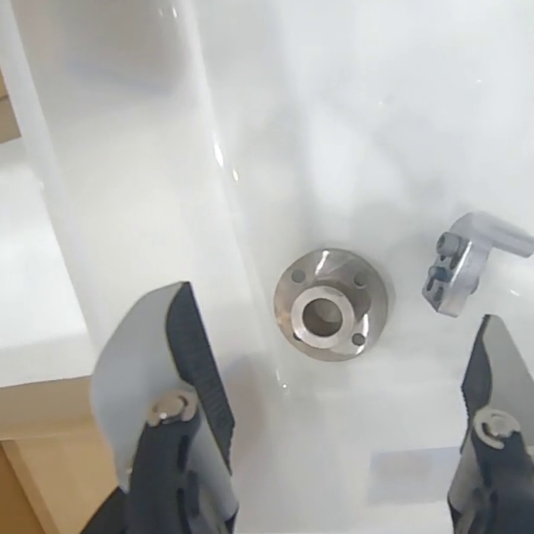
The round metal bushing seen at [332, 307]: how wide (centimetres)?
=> I'd put it at 5.4 centimetres.
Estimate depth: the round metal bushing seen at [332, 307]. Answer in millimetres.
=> The round metal bushing seen at [332, 307] sits about 200 millimetres away.
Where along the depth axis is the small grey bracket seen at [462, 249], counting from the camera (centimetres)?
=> Somewhere near 17.6 centimetres.
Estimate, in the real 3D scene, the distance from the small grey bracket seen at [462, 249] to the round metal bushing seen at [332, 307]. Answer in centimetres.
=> Around 6.3 centimetres, point to point.
